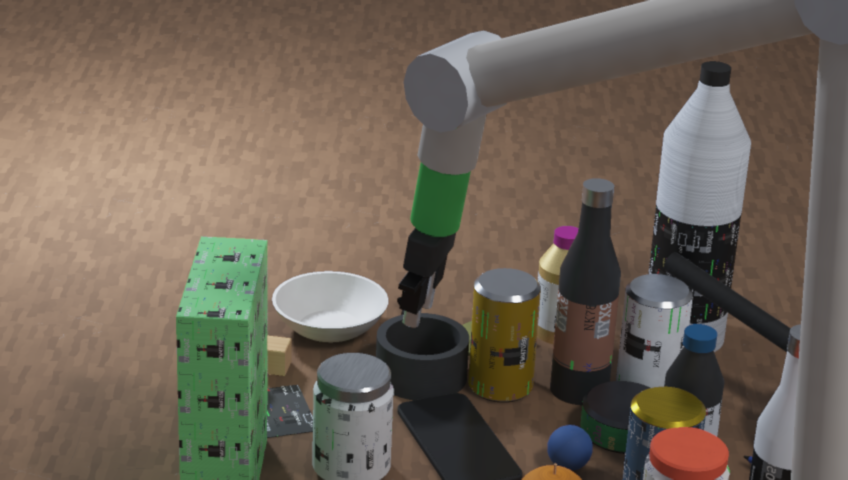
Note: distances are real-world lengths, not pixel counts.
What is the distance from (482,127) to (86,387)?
60.7 centimetres

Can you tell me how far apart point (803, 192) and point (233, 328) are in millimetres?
1009

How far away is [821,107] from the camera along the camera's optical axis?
1.178 meters

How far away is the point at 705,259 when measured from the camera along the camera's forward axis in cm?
185.4

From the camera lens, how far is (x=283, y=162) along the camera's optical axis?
7.527 feet

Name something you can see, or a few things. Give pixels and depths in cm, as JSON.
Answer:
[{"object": "ball", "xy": [570, 447], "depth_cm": 168.5}, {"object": "bottle", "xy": [703, 189], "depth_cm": 181.8}]

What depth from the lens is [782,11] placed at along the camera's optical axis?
45.94 inches

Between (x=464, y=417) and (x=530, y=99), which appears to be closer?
(x=464, y=417)

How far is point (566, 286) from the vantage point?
5.790 feet

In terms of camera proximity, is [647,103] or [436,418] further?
[647,103]

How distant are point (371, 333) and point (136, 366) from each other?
0.252m

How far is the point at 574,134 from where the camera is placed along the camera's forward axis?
2411 mm

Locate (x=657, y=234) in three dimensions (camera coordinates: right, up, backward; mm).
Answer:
(243, 6, -1875)

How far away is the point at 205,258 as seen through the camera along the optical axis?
1.598 metres

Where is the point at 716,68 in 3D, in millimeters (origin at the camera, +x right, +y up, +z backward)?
(291, 171, -1799)

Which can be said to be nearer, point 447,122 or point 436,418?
point 447,122

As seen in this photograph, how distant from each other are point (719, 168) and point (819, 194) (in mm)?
610

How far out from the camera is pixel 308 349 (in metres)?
1.888
